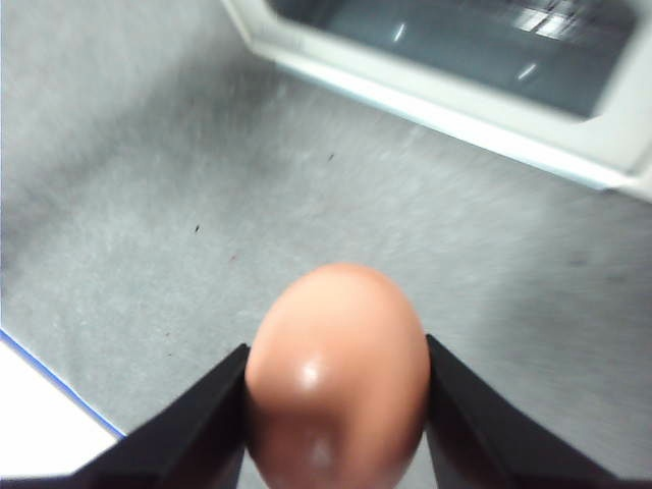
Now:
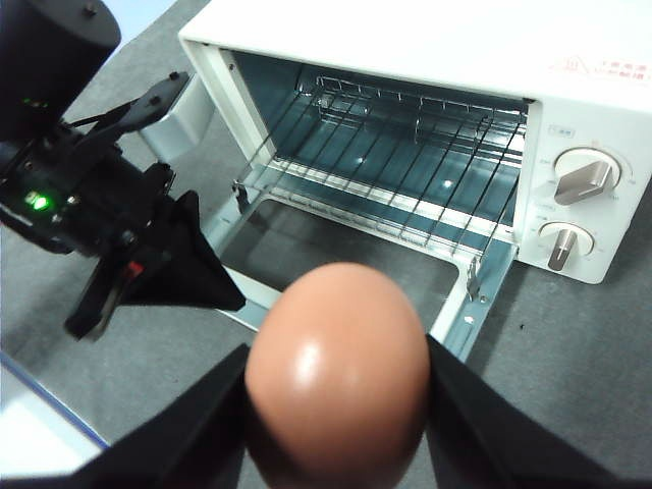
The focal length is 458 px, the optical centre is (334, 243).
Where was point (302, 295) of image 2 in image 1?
moved
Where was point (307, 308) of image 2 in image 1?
moved
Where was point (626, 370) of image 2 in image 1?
out of view
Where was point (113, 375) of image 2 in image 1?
[90, 324]
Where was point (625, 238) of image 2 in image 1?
out of view
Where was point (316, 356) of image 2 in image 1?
moved
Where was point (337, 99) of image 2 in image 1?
out of view
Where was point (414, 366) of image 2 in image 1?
on the gripper
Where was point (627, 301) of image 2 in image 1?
out of view
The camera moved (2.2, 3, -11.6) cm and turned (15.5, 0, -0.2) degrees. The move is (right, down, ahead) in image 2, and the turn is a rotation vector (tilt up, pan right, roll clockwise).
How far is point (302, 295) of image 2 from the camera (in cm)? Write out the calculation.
Match in image 1: it moved, so can't triangulate
Estimated depth ≈ 10.0 cm
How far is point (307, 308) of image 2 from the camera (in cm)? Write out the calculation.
Match in image 1: it moved, so can't triangulate
Estimated depth ≈ 9.7 cm
